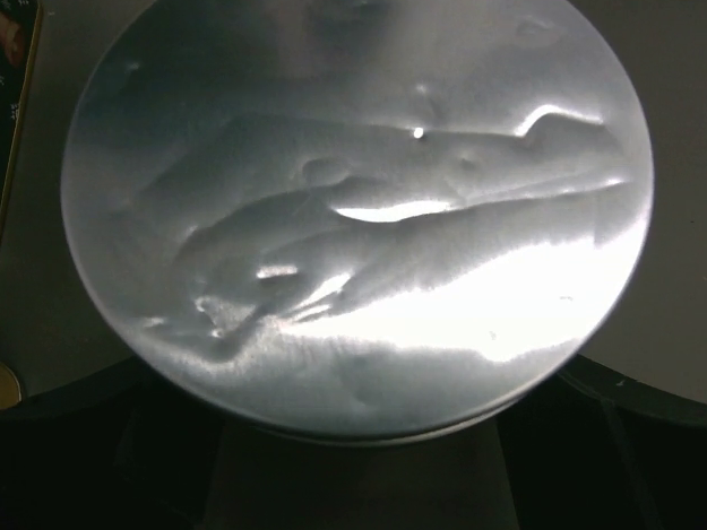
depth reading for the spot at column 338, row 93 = 7 centimetres.
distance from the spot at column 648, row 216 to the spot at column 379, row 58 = 5 centimetres.
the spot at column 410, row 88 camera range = 7 centimetres.
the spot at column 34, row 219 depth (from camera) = 17 centimetres.
